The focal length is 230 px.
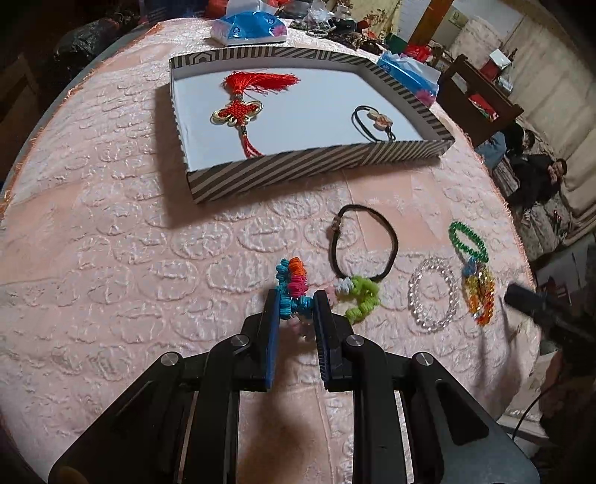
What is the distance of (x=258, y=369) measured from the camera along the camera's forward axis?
6.6 cm

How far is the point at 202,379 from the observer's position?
56 millimetres

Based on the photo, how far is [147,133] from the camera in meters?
0.175

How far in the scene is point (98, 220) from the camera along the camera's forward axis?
132 mm

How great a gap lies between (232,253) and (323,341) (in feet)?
0.301

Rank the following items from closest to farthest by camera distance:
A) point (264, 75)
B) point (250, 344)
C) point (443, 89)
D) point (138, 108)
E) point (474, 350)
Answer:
point (250, 344), point (474, 350), point (138, 108), point (264, 75), point (443, 89)

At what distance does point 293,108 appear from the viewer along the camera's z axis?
22.7 cm

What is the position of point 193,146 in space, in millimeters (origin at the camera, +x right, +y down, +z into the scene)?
(-90, -86, 176)

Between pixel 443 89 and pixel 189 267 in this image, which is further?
pixel 443 89

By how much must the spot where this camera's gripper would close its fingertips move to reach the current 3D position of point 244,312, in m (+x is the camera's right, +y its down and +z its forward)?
(-0.031, 0.007, 0.005)

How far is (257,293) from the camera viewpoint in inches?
5.60

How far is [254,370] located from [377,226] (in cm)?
15.5

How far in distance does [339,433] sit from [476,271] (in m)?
0.205

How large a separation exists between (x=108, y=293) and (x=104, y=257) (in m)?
0.027

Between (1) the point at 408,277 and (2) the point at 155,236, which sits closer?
(2) the point at 155,236

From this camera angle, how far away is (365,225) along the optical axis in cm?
18.3

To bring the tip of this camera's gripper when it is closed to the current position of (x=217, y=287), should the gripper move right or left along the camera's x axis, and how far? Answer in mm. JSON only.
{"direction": "left", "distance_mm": 48}

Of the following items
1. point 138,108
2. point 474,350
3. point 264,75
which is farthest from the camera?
point 264,75

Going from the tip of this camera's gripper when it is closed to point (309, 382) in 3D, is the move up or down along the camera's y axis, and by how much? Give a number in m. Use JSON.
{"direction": "down", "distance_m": 0.052}

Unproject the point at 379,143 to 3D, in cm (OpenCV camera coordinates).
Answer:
(7.3, -8.8, 17.7)

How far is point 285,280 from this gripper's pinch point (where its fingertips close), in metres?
0.015

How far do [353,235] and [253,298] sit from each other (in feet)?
0.296

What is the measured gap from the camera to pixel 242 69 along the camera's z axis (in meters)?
0.251

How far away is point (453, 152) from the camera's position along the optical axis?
295 mm

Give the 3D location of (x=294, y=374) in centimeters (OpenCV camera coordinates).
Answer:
(0.0, 8.1, 12.6)

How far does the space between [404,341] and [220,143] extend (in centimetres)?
22.4

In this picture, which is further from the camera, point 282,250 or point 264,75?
point 264,75
